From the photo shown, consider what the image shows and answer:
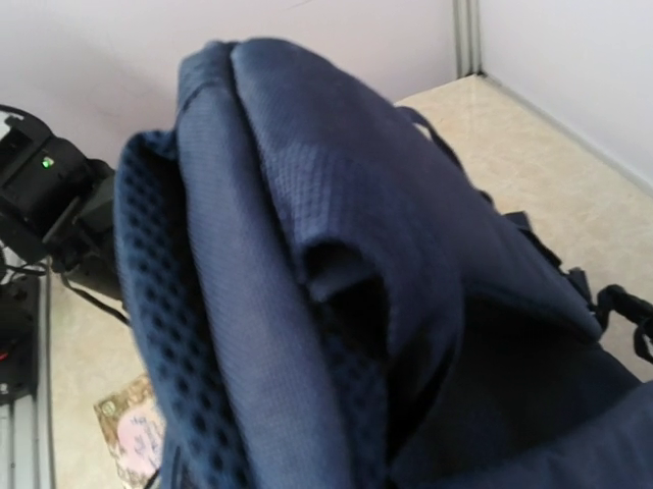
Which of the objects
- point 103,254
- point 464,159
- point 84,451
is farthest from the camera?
point 464,159

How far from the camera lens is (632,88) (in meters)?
0.54

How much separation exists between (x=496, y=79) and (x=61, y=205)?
0.70 metres

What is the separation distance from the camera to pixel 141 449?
0.45 meters

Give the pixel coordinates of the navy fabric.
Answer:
[338, 266]

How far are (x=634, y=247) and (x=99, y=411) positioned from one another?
577 millimetres

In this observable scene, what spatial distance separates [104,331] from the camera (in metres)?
0.56

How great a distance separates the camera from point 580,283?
37.0 centimetres

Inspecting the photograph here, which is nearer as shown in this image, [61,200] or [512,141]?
[61,200]

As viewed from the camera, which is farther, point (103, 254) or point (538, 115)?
point (538, 115)

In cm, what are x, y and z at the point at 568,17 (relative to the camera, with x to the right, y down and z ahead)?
(31.1, -28.5, 58.6)

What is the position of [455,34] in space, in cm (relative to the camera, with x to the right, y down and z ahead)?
(22.0, -34.5, 80.3)

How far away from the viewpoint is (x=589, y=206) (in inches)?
21.73

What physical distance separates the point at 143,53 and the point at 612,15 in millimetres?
584

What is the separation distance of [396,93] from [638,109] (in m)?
0.40

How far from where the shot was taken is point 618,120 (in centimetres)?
58.0

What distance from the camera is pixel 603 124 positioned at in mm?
610

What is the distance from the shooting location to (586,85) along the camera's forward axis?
60.9cm
